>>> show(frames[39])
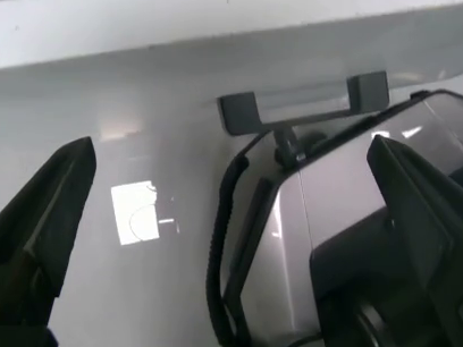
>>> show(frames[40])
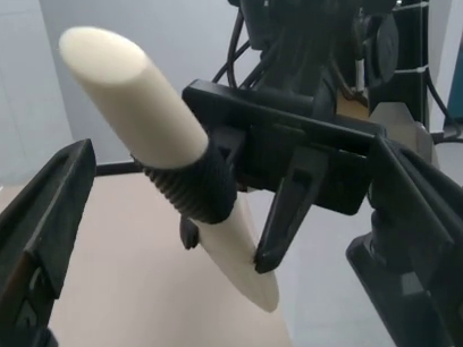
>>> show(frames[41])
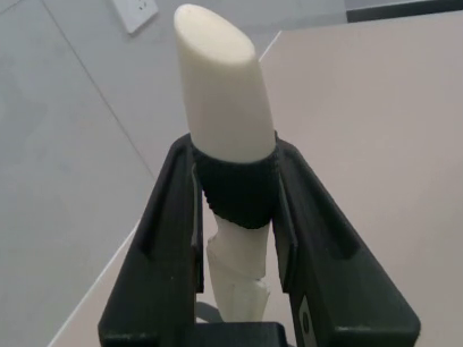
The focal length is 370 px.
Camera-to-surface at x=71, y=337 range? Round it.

21in

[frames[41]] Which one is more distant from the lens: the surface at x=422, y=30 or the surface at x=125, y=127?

the surface at x=422, y=30

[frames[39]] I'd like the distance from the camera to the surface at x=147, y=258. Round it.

26in

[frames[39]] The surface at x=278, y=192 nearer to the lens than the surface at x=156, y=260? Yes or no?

yes

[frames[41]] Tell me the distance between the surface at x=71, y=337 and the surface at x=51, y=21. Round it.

18in

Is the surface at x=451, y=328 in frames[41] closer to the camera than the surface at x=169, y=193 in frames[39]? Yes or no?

yes

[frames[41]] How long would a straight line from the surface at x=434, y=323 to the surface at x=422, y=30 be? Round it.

27in

